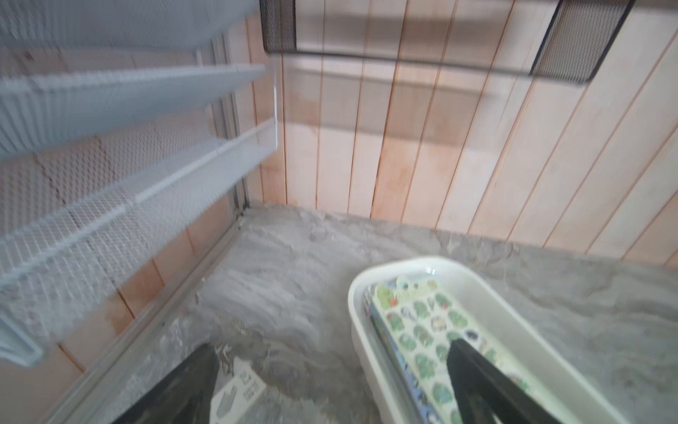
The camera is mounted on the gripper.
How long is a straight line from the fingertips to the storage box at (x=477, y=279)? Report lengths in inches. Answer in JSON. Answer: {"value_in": 9.4}
